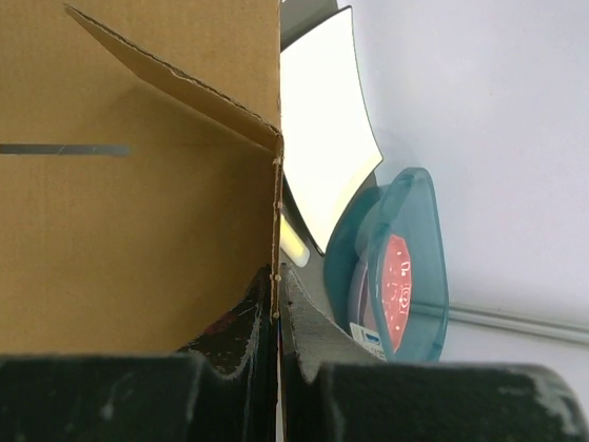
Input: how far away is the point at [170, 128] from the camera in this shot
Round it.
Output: 16 cm
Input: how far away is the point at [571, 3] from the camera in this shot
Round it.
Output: 43 cm
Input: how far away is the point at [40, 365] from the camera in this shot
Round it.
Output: 3 cm
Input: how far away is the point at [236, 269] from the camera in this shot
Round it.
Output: 16 cm
